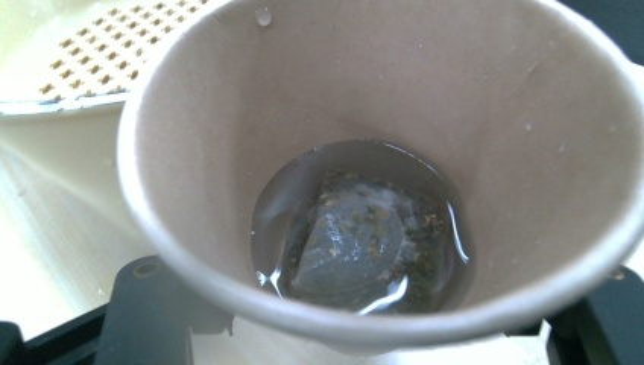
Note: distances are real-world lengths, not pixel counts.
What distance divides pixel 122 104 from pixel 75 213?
17.4cm

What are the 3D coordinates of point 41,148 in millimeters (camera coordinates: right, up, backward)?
(-98, 12, -115)

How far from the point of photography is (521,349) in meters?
0.17

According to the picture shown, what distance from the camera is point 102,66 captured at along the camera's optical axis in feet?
0.51

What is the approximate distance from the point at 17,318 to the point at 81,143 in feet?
0.48

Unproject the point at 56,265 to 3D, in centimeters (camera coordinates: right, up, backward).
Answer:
(-16.5, -5.2, -20.5)

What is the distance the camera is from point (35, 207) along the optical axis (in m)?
0.23

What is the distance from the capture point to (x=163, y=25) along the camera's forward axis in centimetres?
17.6

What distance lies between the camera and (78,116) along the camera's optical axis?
10.0cm

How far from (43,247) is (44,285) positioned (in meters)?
0.03

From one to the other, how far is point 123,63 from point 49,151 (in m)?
0.06

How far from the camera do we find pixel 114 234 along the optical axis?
21.6cm

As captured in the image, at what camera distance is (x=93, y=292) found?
7.64 inches

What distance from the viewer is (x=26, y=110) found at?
0.10 m

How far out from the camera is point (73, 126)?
0.10 meters

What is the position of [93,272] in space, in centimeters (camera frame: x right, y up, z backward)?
(-14.0, -5.6, -20.1)
